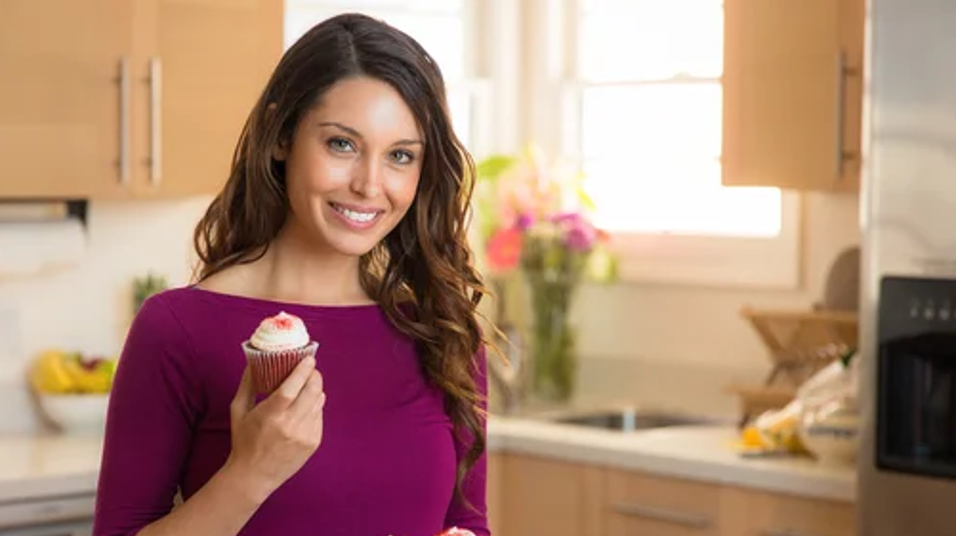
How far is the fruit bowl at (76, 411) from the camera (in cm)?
402.0
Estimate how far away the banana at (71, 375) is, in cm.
405.9
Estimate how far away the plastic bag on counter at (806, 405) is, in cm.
376.6
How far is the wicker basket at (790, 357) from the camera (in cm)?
419.5
